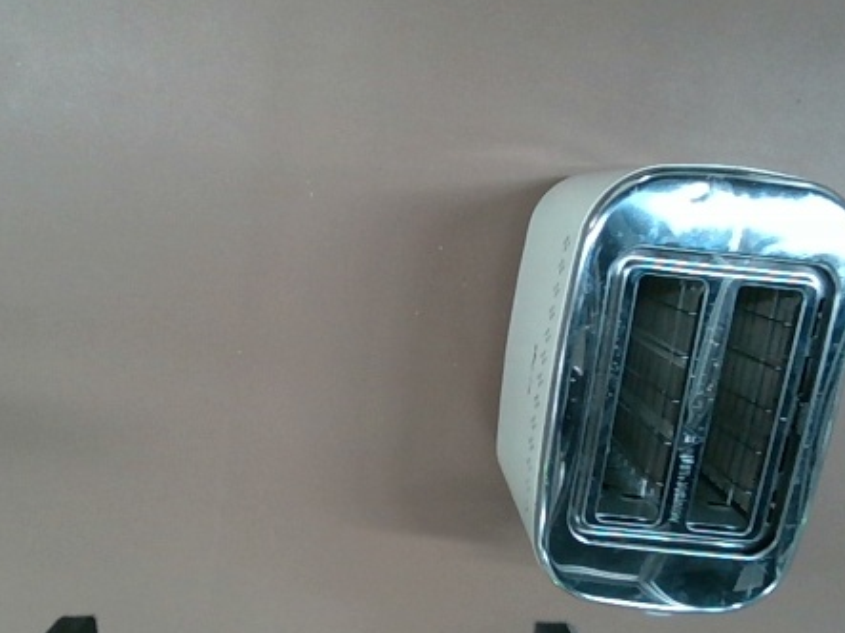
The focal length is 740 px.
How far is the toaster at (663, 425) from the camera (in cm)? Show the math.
Real span ≈ 24.9 cm
Edges: (631, 604), (711, 165)
Apparent span = sqrt((711 - 631)^2 + (604 - 165)^2) = 446 px
Depth = focal length * real span / apparent span = 740 * 24.9 / 446 = 41.3 cm
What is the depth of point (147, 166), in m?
0.554
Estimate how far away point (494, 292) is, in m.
0.570
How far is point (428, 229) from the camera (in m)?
0.560
